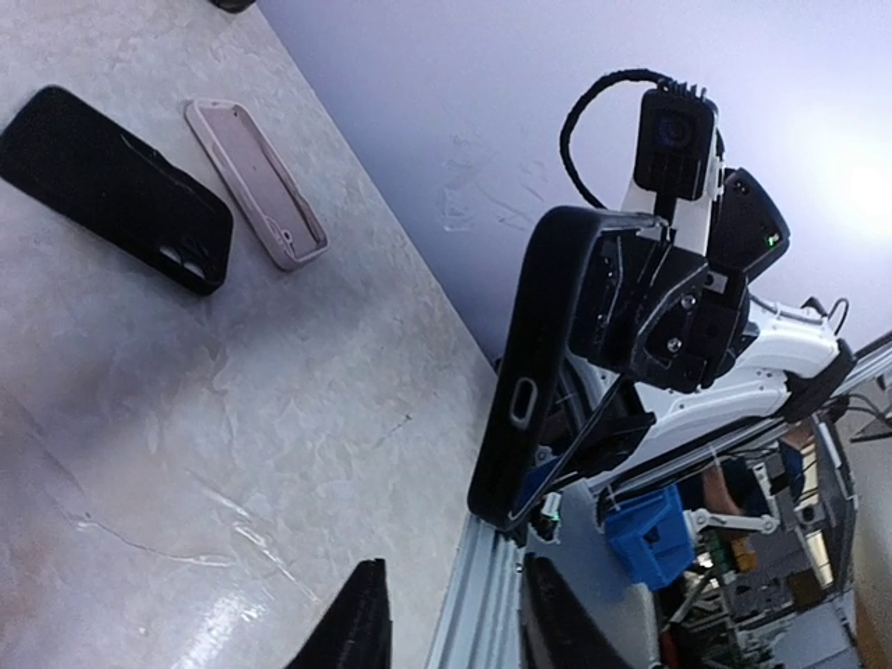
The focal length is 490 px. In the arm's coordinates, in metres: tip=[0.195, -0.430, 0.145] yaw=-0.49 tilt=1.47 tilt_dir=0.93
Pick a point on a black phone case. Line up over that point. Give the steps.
Black phone case: pixel (66, 154)
Spot straight below the gripper: (159, 638)
Gap right in the picture ≈ -0.163 m
Gap up in the picture ≈ 0.160 m
Picture right, in the arm's axes = (cos(yaw), sin(yaw)) = (cos(-0.49), sin(-0.49)) = (0.882, -0.471)
Picture up, in the arm's axes = (-sin(yaw), cos(yaw)) = (0.471, 0.882)
Move = gap right * picture right + gap up * picture up = -0.163 * (0.882, -0.471) + 0.160 * (0.471, 0.882) = (-0.068, 0.218) m
Target = tip + move = (0.195, -0.430) + (-0.068, 0.218) = (0.127, -0.212) m
Length of the move = sqrt((-0.068)^2 + 0.218^2) = 0.228 m
Already lined up (within 0.02 m)? 0.228 >= 0.02, so no
